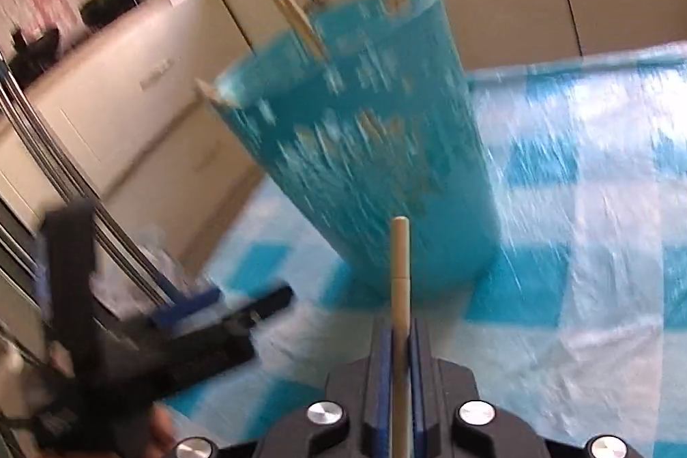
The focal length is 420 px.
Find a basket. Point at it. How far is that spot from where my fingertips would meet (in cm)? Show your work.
Where the fingertips would meet: at (404, 345), depth ≈ 12.9 cm
Basket: at (368, 136), depth ≈ 16.7 cm
Ahead = object depth − fingertip depth = 16.7 − 12.9 = 3.8 cm
Right of the fingertips ≈ -1.4 cm
Down from the fingertips ≈ -7.4 cm
Total distance = √(ahead² + right² + down²) = √(3.8² + (-1.4)² + (-7.4)²) = 8.4 cm
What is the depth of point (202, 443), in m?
0.066
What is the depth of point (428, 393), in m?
0.087
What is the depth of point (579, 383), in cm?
17.5
